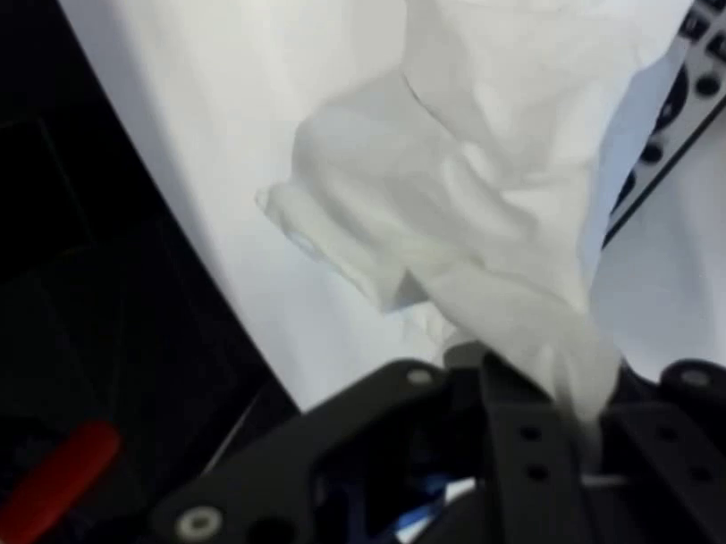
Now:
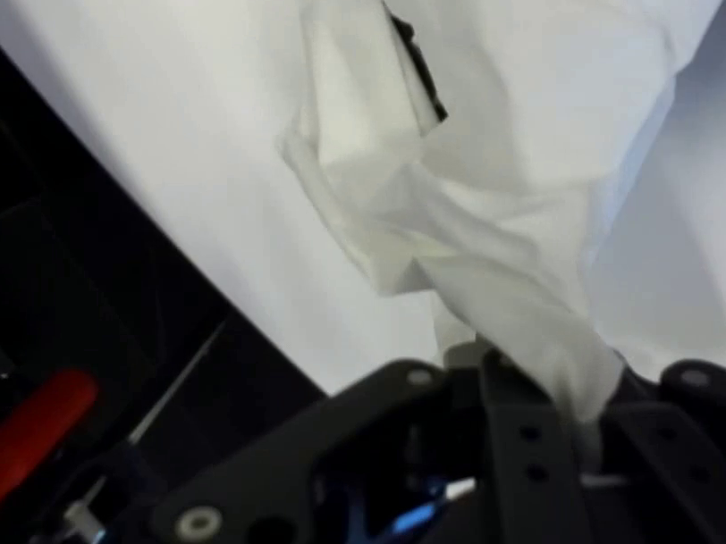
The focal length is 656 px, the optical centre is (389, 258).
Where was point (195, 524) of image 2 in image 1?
on the gripper
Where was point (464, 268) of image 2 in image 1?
moved
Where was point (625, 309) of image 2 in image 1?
hidden
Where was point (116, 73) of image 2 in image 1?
[231, 174]
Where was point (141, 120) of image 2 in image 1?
[243, 215]
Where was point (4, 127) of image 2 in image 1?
[67, 180]
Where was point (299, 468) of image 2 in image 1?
on the gripper
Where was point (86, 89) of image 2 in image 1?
[199, 182]
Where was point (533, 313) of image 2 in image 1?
moved
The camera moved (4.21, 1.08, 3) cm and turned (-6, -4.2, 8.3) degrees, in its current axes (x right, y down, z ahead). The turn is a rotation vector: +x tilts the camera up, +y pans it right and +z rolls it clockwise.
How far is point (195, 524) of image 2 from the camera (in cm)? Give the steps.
Same point in image 1: it moves with the camera, so can't triangulate
Depth ≈ 8.5 cm
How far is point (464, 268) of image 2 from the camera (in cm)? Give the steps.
Same point in image 1: it moved, so can't triangulate
Depth ≈ 13.8 cm
